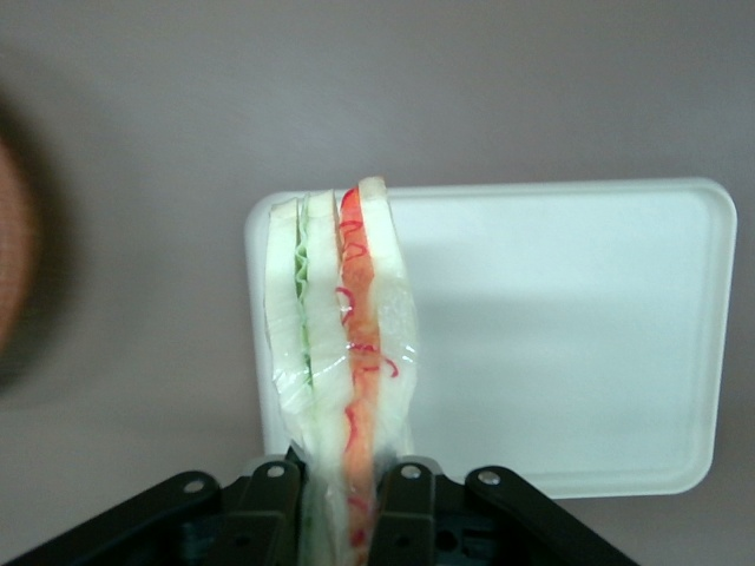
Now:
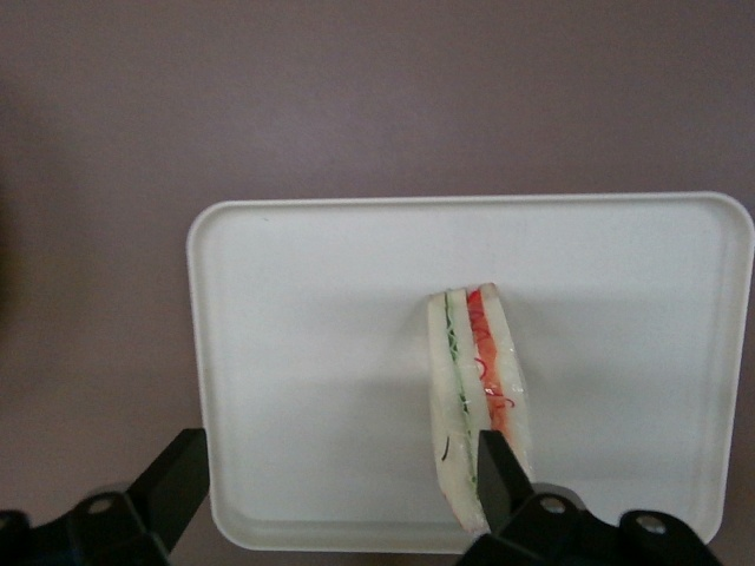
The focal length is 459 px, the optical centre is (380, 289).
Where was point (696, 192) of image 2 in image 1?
[688, 182]
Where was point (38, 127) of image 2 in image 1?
[111, 132]
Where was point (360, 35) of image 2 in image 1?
[403, 49]
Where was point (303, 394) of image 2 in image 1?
hidden
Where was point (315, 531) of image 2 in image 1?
hidden
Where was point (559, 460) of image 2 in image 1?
[577, 415]
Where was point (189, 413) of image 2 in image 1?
[249, 387]
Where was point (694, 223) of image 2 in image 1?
[686, 208]
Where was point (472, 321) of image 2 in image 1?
moved
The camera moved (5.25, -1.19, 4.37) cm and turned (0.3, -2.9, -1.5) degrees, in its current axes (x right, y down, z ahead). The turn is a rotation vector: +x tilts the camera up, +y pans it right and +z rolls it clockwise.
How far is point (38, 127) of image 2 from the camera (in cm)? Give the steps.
Same point in image 1: (111, 132)
Lens distortion: small
With the camera's turn undone = (111, 132) rotated by (-0.3, 2.9, 1.5) degrees = (146, 132)
Shift in x = 146 - 38 = 108 px
Pixels from centre = 146 - 380 = -234 px
Depth = (focal length * move right - pixels from centre * move ahead) / shift = (459 * 5.25 - (-234) * 4.37) / 108 = (2409.75 - (-1022.58)) / 108 = 3432.33 / 108 = 31.8 cm
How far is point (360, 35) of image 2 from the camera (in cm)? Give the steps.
Same point in image 1: (403, 49)
Lens distortion: small
With the camera's turn undone = (403, 49) rotated by (-0.3, 2.9, 1.5) degrees = (433, 52)
Shift in x = 433 - 360 = 73 px
Pixels from centre = 433 - 380 = 53 px
Depth = (focal length * move right - pixels from centre * move ahead) / shift = (459 * 5.25 - 53 * 4.37) / 73 = (2409.75 - 231.61) / 73 = 2178.14 / 73 = 29.8 cm
